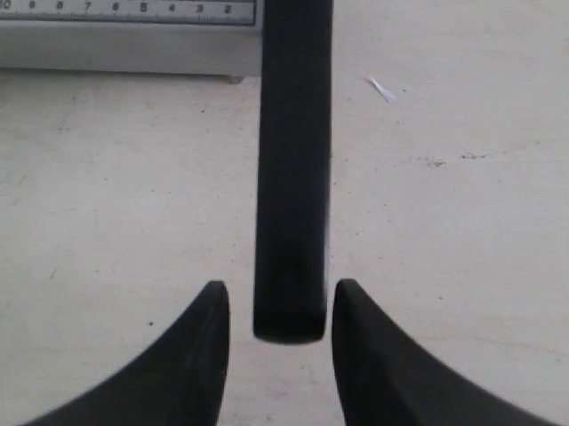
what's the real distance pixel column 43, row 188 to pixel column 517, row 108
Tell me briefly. Approximately 20.3 cm.
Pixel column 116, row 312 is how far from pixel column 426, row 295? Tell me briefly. 12.1 cm or so.
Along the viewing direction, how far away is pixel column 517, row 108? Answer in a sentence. It's 19.0 cm away.
